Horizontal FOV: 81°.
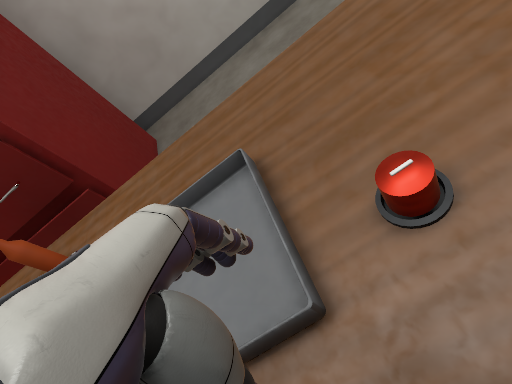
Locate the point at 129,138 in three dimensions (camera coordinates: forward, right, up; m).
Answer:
(2.733, -1.157, 0.490)

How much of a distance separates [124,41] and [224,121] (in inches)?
107.84

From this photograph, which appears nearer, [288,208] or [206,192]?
[288,208]

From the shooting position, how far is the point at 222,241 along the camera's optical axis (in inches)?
6.96

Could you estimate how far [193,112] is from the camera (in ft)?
10.171

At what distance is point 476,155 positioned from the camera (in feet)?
1.300

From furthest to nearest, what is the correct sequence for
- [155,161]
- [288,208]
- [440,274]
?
[155,161] > [288,208] > [440,274]

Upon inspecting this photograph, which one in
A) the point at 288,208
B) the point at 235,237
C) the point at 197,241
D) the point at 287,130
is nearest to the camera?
the point at 197,241

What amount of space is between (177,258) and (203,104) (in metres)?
3.135

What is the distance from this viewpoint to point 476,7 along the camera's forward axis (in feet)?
1.724

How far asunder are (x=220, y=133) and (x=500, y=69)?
0.571 metres

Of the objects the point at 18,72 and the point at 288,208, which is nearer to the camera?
the point at 288,208

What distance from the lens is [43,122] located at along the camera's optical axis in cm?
188.6

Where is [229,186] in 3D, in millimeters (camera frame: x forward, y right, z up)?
(641, -57, 12)

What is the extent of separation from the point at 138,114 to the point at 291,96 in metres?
3.143

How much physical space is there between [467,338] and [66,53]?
3557 mm

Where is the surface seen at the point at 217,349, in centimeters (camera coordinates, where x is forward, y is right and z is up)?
(9.6, -1.2, -5.1)

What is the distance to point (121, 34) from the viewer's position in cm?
286.8

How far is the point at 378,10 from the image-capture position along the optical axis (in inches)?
26.74

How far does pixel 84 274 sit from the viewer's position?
8.2 centimetres

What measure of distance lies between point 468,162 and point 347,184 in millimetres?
163

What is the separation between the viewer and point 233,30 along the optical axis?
312.8cm

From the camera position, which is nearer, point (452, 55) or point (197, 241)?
point (197, 241)
